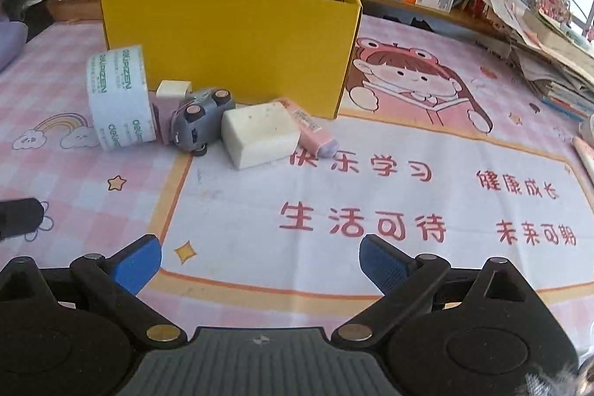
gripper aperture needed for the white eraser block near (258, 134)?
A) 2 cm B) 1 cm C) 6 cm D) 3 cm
C
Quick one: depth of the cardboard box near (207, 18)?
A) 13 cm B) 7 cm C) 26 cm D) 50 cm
C
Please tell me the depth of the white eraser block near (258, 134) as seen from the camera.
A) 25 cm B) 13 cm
A
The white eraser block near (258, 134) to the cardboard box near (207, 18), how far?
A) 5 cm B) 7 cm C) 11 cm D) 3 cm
C
